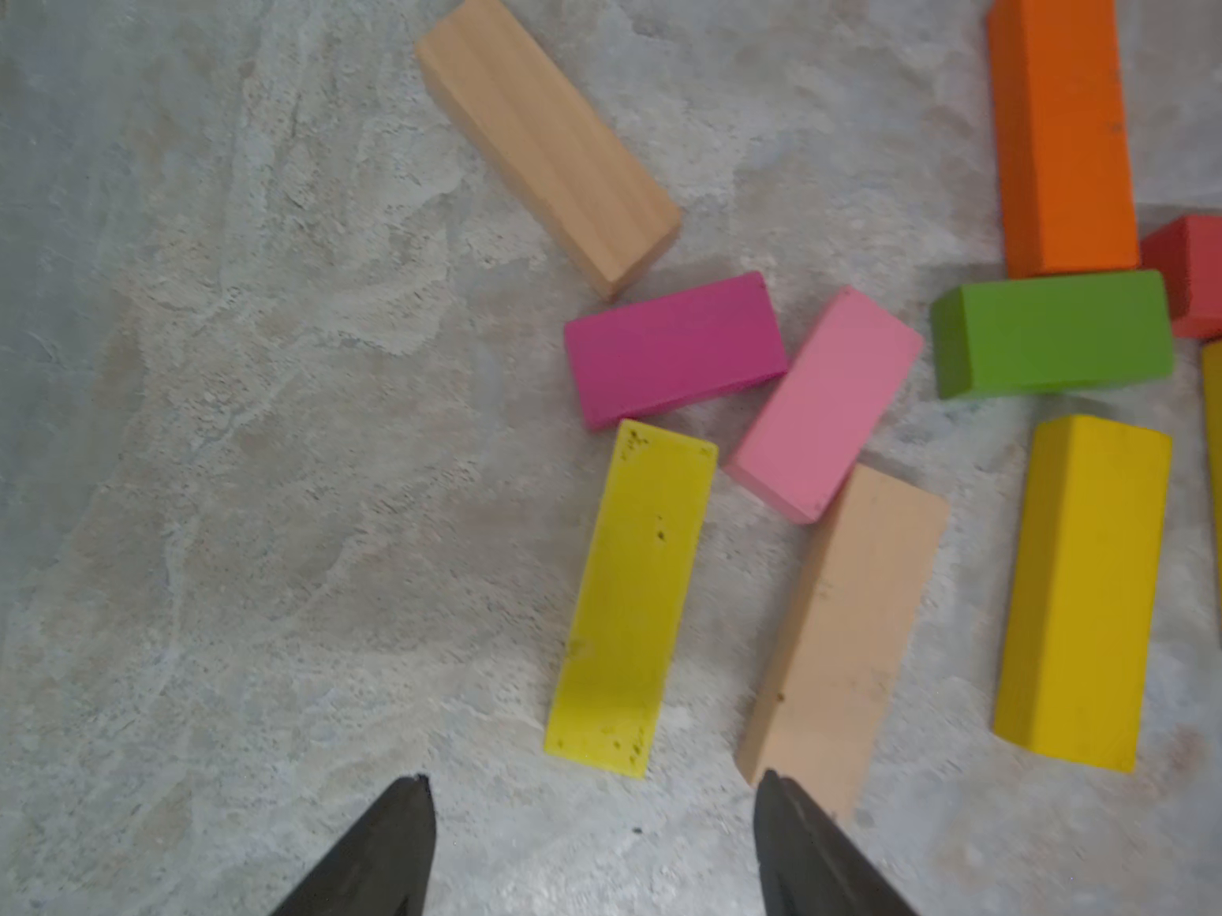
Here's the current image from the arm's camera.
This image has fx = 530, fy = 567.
### What's the grasp width for the lime-yellow block at (634, 597)?
28mm

### Depth reading at the plain wood block at (843, 641)?
A: 141mm
B: 303mm
C: 66mm
A

